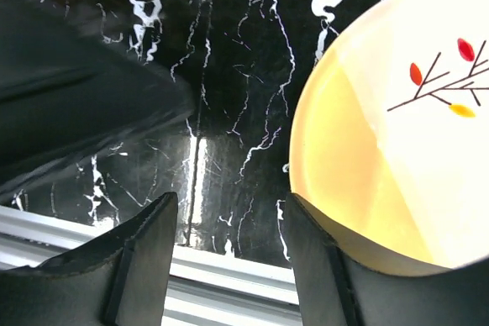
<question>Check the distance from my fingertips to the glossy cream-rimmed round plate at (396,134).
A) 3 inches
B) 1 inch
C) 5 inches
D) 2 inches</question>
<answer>C</answer>
